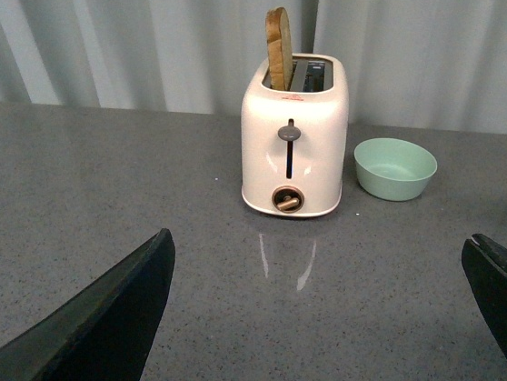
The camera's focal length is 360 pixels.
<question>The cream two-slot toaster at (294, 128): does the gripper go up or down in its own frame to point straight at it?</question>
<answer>down</answer>
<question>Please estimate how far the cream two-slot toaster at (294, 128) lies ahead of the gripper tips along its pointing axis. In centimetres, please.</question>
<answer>27.8</answer>
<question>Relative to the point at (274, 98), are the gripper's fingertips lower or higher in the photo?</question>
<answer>Lower</answer>
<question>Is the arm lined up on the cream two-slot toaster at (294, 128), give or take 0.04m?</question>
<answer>No</answer>
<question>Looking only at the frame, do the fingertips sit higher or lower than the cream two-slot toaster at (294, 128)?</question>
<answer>Lower</answer>
